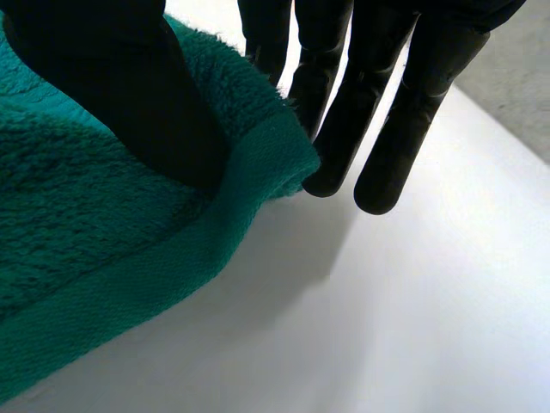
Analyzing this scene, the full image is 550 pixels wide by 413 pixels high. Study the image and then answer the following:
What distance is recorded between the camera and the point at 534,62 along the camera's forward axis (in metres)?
0.432

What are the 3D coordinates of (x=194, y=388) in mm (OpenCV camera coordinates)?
(-32, 75, 137)

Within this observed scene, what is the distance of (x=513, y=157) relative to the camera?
0.421 m

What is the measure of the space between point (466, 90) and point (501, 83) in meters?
0.043

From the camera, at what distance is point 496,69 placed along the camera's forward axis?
0.457 metres

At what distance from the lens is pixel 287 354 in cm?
15.9

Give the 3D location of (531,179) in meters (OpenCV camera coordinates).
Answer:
(0.310, -0.029, 0.400)

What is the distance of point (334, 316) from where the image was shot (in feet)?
0.582

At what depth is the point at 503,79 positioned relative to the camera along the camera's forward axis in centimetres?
45.8

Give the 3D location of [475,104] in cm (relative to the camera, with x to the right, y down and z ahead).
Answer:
(28.9, -14.1, 47.7)

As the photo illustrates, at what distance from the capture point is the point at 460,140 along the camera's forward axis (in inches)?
14.91

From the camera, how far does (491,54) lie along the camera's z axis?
0.453 meters

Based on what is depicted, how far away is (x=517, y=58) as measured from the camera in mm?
440
